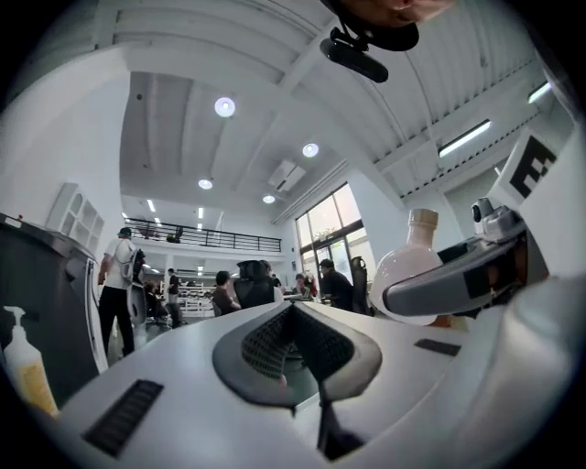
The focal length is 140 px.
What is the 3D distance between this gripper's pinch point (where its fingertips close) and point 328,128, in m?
1.678

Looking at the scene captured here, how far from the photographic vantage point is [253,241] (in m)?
6.666

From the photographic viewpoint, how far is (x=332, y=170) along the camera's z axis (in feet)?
15.165

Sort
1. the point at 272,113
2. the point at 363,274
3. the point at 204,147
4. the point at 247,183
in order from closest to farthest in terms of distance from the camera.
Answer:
the point at 363,274
the point at 272,113
the point at 204,147
the point at 247,183

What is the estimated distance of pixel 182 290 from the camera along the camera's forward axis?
4371 millimetres

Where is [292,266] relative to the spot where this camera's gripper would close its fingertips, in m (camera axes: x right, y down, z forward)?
(0.016, 1.457, 6.388)

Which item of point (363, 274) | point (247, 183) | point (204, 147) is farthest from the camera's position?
point (247, 183)

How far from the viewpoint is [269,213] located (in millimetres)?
7689

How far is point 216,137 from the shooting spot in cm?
409.6

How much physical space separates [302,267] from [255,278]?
515.0cm

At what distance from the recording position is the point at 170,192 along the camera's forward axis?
4775 millimetres

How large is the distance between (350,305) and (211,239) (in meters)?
6.068

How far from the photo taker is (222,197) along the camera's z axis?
616.1 cm

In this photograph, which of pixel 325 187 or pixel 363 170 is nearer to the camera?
pixel 363 170

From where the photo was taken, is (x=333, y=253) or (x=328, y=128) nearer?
(x=328, y=128)

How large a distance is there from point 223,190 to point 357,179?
5899 mm

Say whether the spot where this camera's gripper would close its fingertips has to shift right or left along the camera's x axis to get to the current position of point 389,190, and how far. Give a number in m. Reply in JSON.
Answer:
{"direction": "right", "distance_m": 1.957}

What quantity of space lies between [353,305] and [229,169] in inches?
250.20

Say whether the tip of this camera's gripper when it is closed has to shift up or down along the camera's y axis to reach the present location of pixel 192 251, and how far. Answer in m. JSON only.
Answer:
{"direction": "down", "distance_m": 0.616}

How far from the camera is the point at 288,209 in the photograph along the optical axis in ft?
21.386

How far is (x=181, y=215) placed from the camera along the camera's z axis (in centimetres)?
591.8

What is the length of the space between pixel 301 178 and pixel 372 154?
14.430 ft

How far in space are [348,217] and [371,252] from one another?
58.39 inches

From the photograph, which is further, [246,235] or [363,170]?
[246,235]

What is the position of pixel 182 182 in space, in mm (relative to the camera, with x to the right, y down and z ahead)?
(-4906, -2331, 5050)

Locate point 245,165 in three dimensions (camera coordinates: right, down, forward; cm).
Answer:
(-194.5, -292.3, 532.0)

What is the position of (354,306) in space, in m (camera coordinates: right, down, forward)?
(0.732, 0.840, 1.427)
